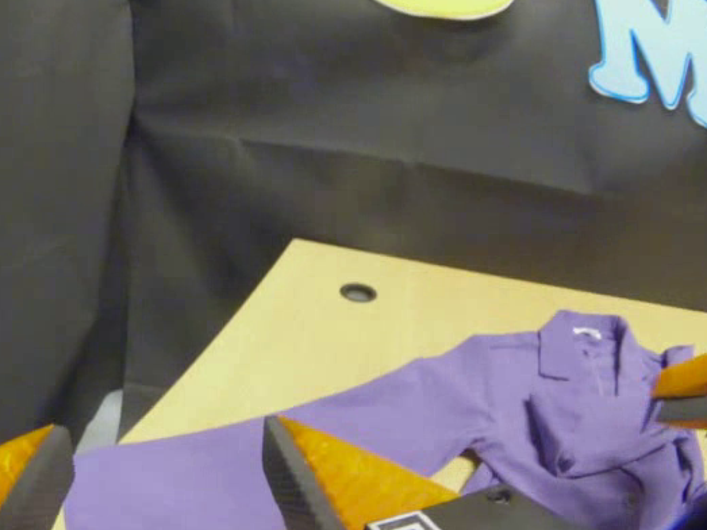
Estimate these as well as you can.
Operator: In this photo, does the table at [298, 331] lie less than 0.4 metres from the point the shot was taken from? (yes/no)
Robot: No
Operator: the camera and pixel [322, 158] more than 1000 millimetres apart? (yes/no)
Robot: No
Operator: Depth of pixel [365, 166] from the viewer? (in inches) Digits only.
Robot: 31.1
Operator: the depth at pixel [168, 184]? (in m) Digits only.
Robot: 0.924
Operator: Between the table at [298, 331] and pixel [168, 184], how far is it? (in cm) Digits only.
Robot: 61.9
